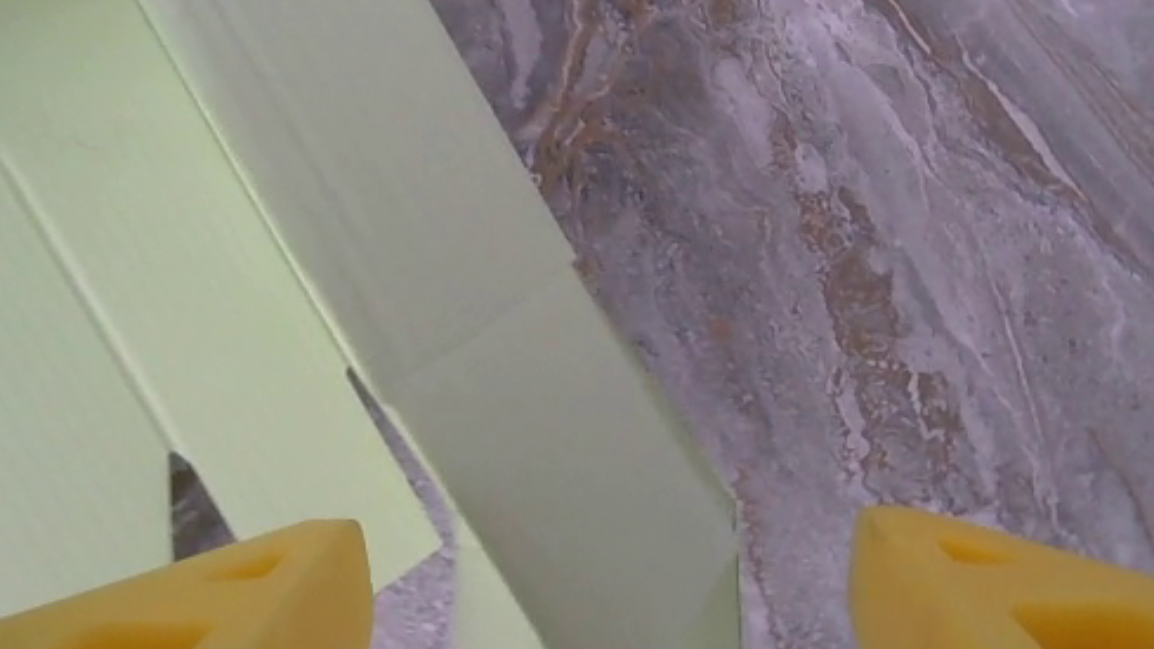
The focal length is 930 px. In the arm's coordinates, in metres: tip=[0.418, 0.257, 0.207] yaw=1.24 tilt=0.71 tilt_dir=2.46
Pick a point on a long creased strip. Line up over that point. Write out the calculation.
Long creased strip: pixel (315, 112)
Spot straight below the gripper: (566, 532)
Error right in the picture ≈ -0.031 m
Error up in the picture ≈ 0.048 m
Picture right, in the arm's axes = (cos(yaw), sin(yaw)) = (cos(1.24), sin(1.24)) = (0.325, 0.946)
Picture up, in the arm's axes = (-sin(yaw), cos(yaw)) = (-0.946, 0.325)
Move = error right × picture right + error up × picture up = -0.031 × (0.325, 0.946) + 0.048 × (-0.946, 0.325) = (-0.055, -0.014) m
Target = tip + move = (0.418, 0.257) + (-0.055, -0.014) = (0.363, 0.243) m
Length of the move = √((-0.055)² + (-0.014)²) = 0.057 m
Lined up before moving (within 0.02 m)? 0.057 ≥ 0.02, so no
